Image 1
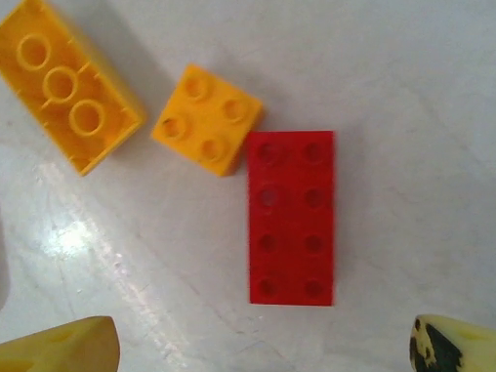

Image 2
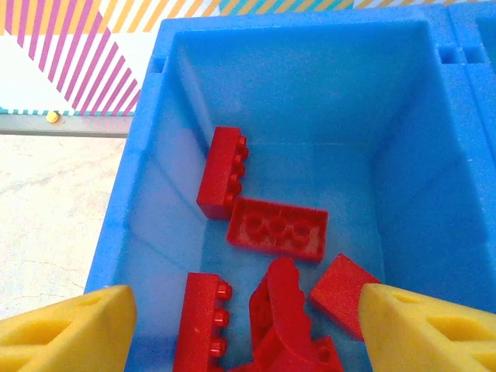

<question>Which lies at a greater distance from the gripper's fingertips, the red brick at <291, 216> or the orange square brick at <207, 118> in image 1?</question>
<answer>The orange square brick.</answer>
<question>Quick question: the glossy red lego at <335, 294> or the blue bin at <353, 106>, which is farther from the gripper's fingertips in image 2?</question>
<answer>The blue bin.</answer>
